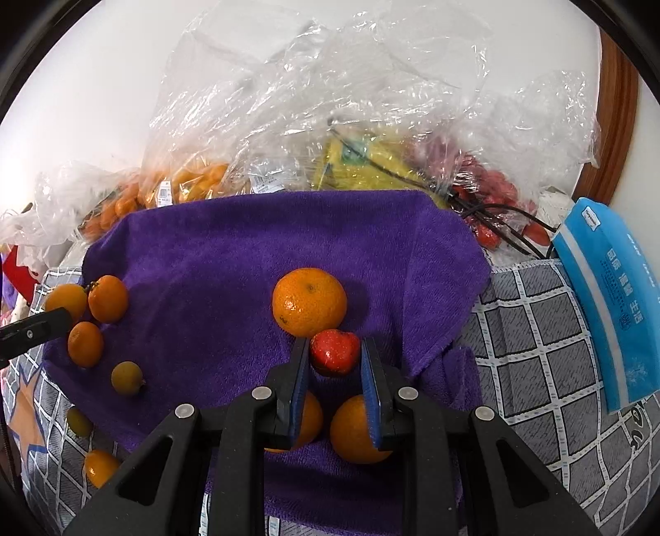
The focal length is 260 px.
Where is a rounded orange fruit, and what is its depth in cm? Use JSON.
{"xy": [308, 298], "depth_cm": 13.3}
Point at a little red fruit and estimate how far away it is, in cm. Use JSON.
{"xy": [333, 349], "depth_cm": 10.9}
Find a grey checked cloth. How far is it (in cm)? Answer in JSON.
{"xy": [526, 330], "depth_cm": 13.3}
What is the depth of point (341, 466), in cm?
9.8
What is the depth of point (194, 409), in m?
0.066
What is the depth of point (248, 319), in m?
0.162
